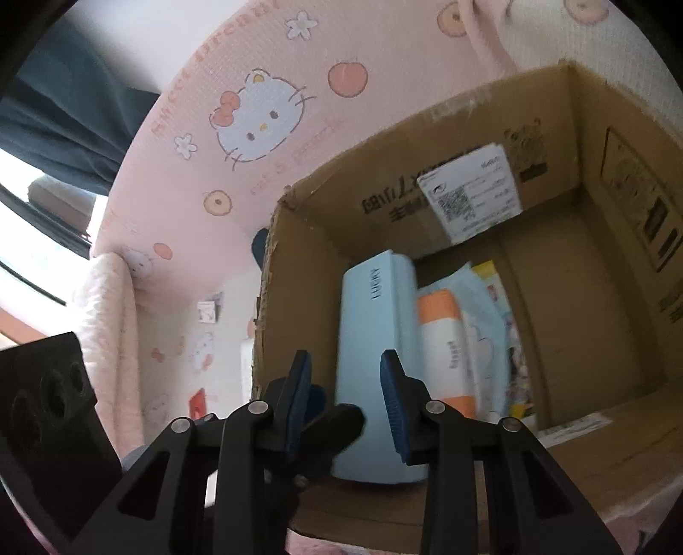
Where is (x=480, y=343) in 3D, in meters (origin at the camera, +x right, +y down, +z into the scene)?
(0.109, 0.044, 0.185)

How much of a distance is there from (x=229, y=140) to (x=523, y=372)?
0.55m

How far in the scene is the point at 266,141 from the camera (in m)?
0.41

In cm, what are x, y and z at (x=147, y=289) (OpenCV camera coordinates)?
(-68.1, 0.5, 72.0)

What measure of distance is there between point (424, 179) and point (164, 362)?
0.92 metres

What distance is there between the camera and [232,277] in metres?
0.62

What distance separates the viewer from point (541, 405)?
173 mm

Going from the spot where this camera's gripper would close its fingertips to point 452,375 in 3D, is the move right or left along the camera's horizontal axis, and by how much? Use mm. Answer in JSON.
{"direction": "right", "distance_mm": 67}

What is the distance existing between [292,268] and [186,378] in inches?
24.42

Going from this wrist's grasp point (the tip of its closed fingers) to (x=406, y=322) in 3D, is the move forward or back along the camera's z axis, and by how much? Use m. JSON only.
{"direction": "forward", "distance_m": 0.041}

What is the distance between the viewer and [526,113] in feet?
0.43

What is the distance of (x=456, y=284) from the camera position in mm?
211

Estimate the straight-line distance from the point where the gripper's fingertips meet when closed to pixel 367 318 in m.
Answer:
0.05

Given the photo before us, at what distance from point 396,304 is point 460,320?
5.3 cm

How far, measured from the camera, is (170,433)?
60 millimetres

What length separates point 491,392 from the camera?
16.0 cm

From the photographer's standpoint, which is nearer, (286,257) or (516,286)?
(286,257)

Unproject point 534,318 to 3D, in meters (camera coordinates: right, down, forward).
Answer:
(0.190, 0.031, 0.210)

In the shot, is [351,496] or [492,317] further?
[492,317]

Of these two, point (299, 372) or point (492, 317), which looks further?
point (492, 317)

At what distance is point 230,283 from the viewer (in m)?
0.61

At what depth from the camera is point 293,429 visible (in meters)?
0.08

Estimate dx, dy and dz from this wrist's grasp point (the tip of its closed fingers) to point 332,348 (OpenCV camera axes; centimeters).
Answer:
(-1.0, 1.1, 7.3)

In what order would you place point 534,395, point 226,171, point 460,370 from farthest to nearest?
point 226,171
point 534,395
point 460,370

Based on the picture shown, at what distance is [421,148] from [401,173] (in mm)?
27

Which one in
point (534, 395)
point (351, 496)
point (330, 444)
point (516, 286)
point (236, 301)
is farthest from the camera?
point (236, 301)

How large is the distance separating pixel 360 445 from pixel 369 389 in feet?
0.12
